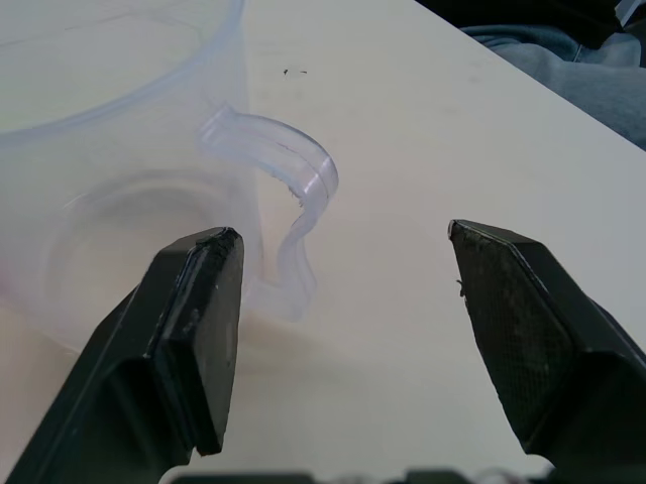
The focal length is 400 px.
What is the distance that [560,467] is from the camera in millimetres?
64

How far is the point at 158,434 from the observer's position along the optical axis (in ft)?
0.202

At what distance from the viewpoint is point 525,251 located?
0.071m

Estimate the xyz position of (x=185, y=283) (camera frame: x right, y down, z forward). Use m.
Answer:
(-0.022, 0.008, 0.065)

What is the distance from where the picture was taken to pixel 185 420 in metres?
0.063

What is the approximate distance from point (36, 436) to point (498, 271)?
7.9cm

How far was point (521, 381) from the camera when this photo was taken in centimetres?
6.9

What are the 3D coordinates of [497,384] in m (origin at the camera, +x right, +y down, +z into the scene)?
(0.035, 0.029, 0.077)

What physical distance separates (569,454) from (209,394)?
0.193 ft

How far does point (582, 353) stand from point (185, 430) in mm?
62

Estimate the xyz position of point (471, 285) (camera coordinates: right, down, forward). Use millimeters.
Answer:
(34, 11, 89)

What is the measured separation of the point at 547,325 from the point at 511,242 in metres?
0.018

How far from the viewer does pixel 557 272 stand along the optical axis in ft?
0.219

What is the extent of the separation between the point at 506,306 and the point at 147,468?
6.7 centimetres

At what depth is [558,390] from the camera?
60 millimetres

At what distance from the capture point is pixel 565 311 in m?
0.060

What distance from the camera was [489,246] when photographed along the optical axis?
0.080 meters
